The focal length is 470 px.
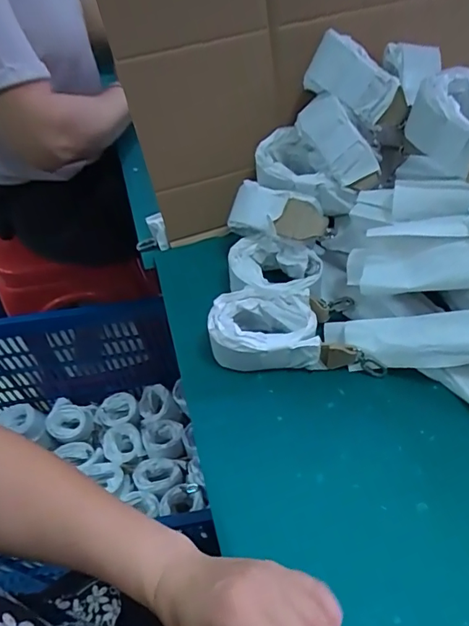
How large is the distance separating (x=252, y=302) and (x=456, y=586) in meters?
0.312

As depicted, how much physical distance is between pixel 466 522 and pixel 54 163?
679 mm

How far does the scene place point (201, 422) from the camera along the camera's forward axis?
46.7cm

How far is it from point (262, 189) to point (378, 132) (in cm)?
13.7

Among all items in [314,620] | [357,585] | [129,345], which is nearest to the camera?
[314,620]

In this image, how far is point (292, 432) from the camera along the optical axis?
0.439m

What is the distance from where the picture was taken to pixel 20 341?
108.0 centimetres

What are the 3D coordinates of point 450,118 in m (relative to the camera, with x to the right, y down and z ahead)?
(0.194, -0.171, 0.434)

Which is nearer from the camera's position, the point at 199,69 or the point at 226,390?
the point at 226,390

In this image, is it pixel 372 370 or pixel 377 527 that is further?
pixel 372 370

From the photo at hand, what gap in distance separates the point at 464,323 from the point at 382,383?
0.316ft

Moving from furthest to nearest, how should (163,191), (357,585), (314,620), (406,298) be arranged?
1. (163,191)
2. (406,298)
3. (357,585)
4. (314,620)

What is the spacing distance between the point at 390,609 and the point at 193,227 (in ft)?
1.661

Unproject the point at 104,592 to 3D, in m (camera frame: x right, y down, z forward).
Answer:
(-0.126, 0.269, 0.436)

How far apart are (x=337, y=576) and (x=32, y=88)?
64.8 centimetres

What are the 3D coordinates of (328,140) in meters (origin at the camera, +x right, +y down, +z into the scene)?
(0.101, -0.180, 0.525)

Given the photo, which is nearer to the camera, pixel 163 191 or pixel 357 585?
pixel 357 585

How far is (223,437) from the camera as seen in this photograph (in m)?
0.455

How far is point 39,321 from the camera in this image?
1.045 meters

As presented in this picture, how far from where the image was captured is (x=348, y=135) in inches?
19.60

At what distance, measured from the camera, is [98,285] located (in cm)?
109.0

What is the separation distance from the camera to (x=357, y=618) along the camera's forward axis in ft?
1.089

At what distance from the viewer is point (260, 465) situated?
432 millimetres
